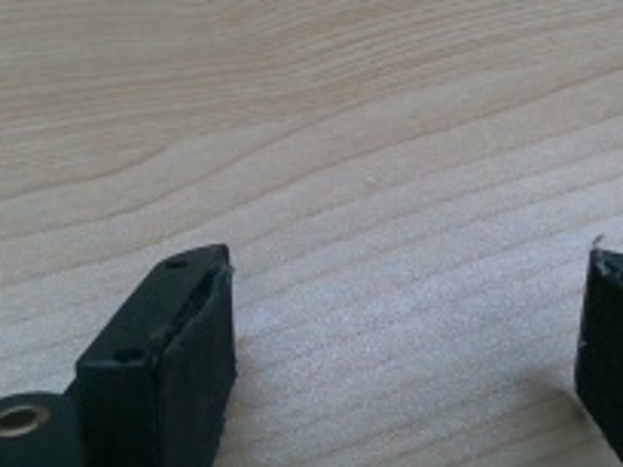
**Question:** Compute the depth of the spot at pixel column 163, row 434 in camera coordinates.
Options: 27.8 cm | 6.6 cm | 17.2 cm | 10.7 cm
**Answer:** 6.6 cm

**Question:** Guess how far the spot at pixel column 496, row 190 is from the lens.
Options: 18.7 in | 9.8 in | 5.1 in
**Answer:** 5.1 in

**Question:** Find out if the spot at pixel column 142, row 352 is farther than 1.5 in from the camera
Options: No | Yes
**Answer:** Yes

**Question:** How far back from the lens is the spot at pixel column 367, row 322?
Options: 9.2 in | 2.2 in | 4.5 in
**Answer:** 4.5 in

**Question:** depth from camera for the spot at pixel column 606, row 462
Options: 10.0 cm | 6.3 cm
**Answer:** 10.0 cm

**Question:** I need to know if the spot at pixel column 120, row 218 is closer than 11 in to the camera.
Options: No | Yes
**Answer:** Yes

